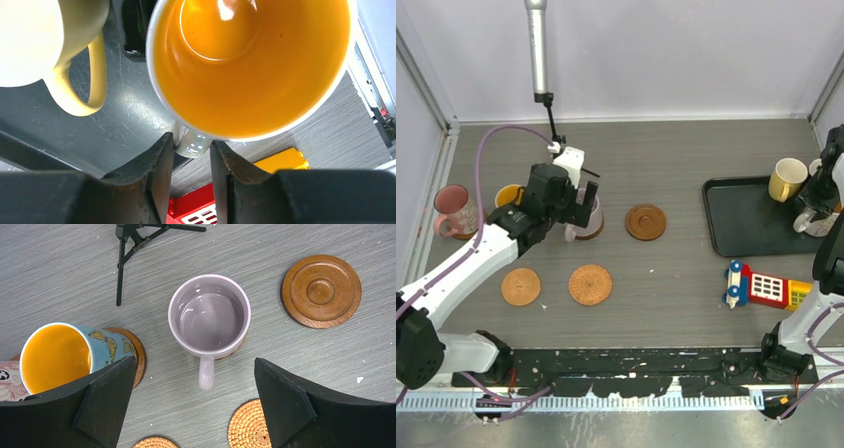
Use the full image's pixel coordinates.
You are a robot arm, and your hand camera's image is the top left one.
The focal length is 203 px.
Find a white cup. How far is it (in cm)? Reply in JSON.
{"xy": [247, 60], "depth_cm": 15.6}
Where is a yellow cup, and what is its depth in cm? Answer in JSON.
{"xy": [46, 42], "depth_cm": 9.6}
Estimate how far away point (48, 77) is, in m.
0.115
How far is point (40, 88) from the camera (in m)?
0.219
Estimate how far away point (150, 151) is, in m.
0.107
